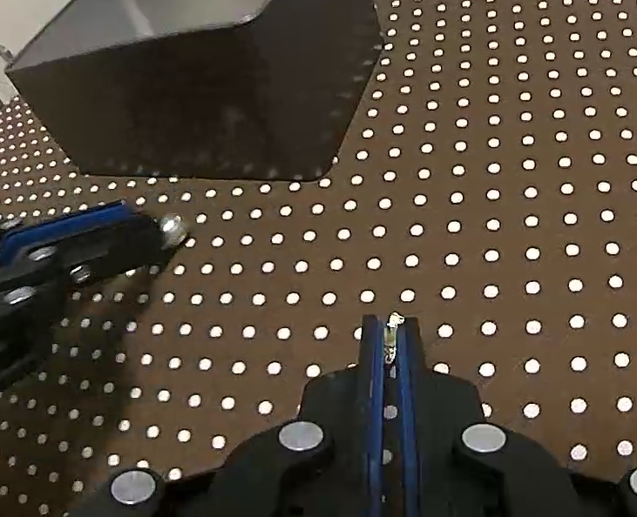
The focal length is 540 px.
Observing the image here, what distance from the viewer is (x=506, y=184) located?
0.164 metres

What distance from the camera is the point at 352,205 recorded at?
0.181 meters

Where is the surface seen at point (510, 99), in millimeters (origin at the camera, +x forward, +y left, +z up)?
(185, -71, 59)

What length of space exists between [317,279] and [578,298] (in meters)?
0.078

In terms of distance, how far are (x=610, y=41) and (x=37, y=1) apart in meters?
0.949

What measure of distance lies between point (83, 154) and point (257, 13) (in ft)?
0.429

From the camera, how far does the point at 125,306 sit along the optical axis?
0.187 m

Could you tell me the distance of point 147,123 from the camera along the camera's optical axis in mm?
196

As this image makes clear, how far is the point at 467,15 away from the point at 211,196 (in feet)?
0.466

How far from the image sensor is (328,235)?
0.176 meters

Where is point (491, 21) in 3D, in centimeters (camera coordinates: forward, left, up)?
(21.5, -7.6, 10.6)

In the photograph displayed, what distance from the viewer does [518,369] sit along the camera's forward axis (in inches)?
5.09

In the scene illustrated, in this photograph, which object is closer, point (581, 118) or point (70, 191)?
point (581, 118)

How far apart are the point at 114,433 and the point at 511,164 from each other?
0.511ft

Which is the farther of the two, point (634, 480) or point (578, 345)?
point (578, 345)

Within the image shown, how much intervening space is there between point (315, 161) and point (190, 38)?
0.204ft

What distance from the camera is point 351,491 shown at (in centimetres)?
7.4

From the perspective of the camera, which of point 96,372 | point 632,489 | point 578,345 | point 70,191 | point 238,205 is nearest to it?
point 632,489

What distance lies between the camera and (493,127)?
18.0 cm

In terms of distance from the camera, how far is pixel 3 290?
12.7cm

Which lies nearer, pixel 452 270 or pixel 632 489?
pixel 632 489

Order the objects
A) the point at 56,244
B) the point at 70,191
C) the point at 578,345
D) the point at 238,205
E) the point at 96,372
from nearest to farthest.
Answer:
the point at 578,345, the point at 56,244, the point at 96,372, the point at 238,205, the point at 70,191

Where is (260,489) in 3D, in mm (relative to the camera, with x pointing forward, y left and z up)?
(70, 9, -32)
